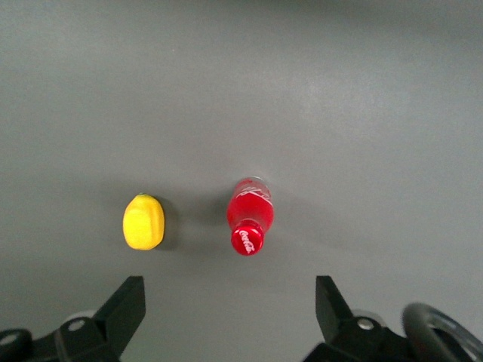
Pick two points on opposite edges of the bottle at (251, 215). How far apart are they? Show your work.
True span ≈ 4.8 cm
Endpoints: (227, 219), (273, 213)
Span in the image = √((273 - 227)² + (219 - 213)²) = 46 px
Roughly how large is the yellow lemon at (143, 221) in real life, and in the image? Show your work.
True span ≈ 7.6 cm
Endpoints: (143, 194), (143, 250)
Span in the image = 250 - 194 = 56 px
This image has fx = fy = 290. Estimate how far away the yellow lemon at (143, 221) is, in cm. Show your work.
Depth = focal length × true span / span in the image = 290 × 7.6 / 56 = 39.4 cm
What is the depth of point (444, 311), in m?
0.438
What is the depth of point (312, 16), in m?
0.372
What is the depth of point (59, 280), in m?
0.448
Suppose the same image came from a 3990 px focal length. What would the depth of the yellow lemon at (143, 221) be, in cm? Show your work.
Depth = focal length × true span / span in the image = 3990 × 7.6 / 56 = 541.5 cm
